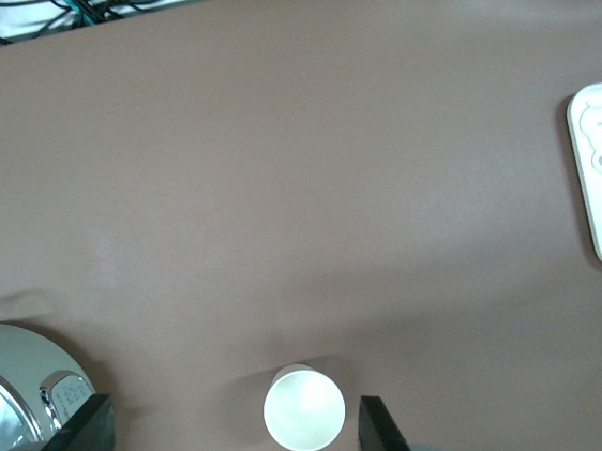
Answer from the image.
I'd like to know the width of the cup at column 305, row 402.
3.0 in

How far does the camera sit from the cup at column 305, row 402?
15.5 in

